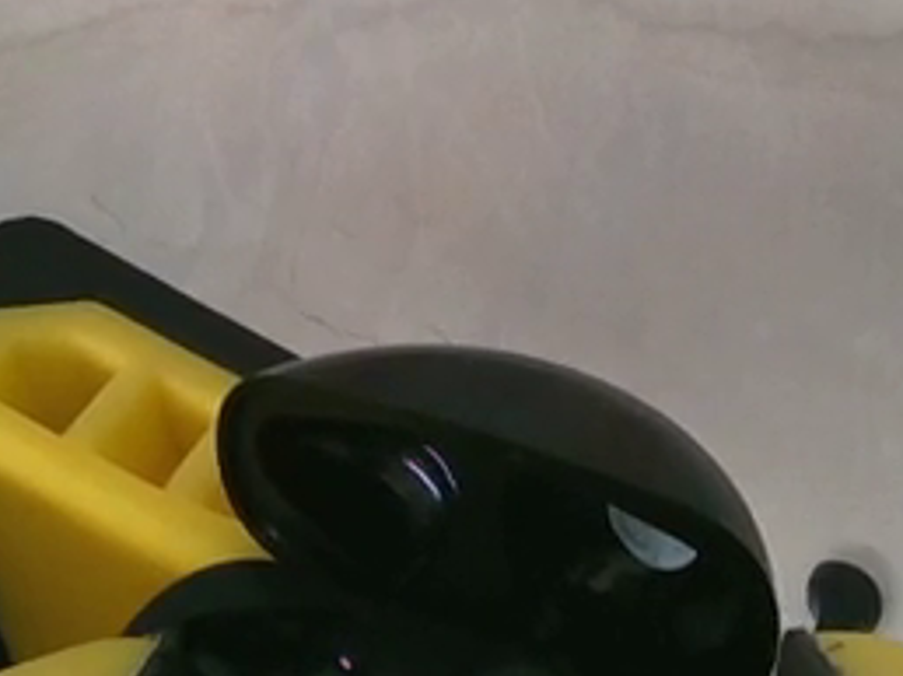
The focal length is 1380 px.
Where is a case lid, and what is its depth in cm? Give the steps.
Position in the image: (491, 492)
Opposite edges: (236, 386), (776, 611)
Span in pixels = sqrt((776 - 236)**2 + (611 - 386)**2) = 585 px
Actual span ~ 4.5 cm
Depth = focal length * actual span / span in pixels = 1380 * 4.5 / 585 = 10.6 cm
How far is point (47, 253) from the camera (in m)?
0.139
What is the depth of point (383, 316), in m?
0.384
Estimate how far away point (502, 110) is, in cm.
39.9
